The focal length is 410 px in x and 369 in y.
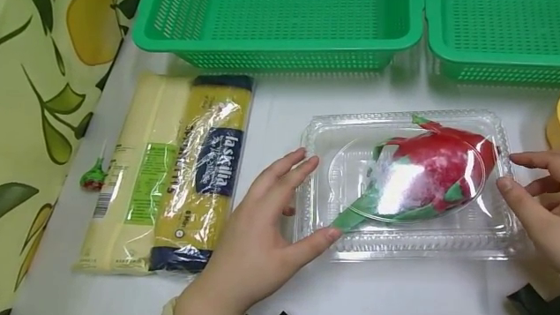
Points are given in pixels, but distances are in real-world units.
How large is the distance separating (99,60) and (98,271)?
0.32 meters

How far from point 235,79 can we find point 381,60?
0.20 meters

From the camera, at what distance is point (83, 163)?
1.893ft

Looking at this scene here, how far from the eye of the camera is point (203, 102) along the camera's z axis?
544mm

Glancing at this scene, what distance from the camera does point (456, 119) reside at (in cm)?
40.7

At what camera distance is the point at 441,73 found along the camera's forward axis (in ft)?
1.74

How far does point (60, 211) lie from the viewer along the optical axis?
56.0 cm

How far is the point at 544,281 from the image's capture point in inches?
16.28

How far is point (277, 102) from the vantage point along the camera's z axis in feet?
1.85

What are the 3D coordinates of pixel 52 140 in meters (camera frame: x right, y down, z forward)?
(-0.243, -0.024, 0.490)

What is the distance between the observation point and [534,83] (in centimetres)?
49.6

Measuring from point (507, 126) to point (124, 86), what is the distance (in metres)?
0.54

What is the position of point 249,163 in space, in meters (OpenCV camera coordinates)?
(-0.037, 0.007, 0.542)

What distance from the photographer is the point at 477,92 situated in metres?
0.52

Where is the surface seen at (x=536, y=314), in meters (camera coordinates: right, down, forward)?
(0.231, 0.158, 0.353)

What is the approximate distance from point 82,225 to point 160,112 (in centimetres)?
17.5
